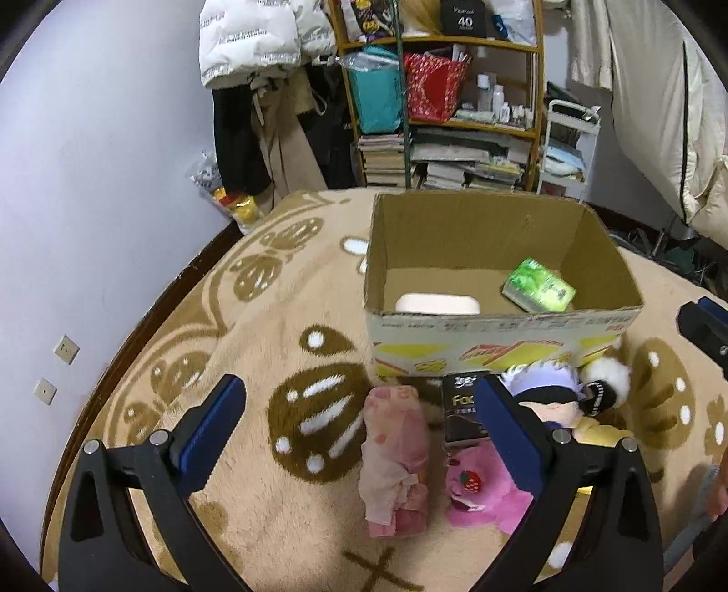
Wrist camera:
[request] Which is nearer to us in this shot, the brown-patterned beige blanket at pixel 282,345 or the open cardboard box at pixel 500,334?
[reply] the open cardboard box
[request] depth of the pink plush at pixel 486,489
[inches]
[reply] roughly 5.7 inches
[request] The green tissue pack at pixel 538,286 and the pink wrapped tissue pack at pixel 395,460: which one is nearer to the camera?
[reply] the pink wrapped tissue pack
